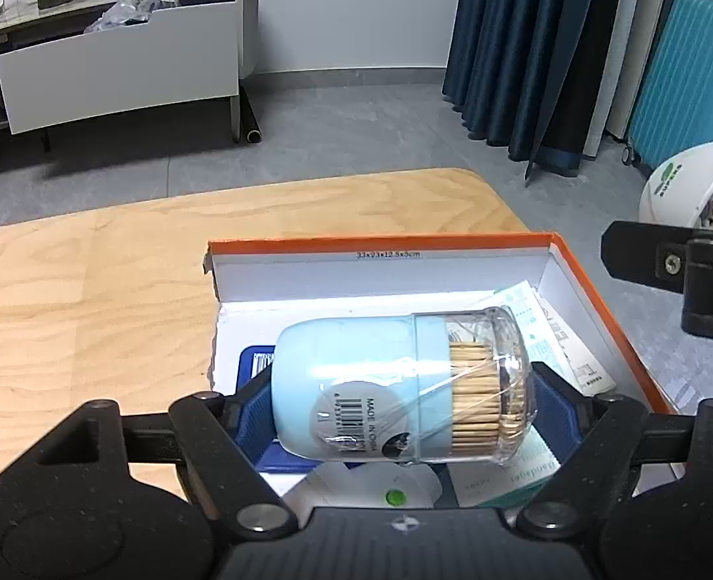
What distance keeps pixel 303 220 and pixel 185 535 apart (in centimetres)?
31.8

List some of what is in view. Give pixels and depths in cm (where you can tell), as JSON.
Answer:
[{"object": "wooden worktop", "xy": [52, 296], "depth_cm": 28.9}, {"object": "orange-rimmed box", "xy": [597, 301]}, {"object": "toothpick jar", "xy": [404, 392], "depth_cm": 12.5}]

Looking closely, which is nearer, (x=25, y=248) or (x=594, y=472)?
(x=594, y=472)

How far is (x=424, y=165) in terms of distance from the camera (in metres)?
1.230

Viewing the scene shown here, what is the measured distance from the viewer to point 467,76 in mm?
1414

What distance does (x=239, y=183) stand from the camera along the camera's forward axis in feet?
3.662

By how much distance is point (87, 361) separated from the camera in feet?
0.832

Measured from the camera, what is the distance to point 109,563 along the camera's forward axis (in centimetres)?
5.0

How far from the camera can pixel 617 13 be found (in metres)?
1.019

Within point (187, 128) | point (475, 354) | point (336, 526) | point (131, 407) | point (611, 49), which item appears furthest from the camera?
point (187, 128)

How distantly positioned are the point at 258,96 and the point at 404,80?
51.7 cm

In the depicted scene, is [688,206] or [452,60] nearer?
[688,206]

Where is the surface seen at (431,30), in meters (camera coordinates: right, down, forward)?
(0.241, -0.890, 1.505)

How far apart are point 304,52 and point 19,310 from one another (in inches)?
56.27

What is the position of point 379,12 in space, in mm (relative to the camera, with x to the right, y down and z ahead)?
(56, -903, 1424)

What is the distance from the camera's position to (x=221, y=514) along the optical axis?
0.210 ft

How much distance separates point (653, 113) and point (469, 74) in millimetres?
591

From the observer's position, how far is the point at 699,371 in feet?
2.453
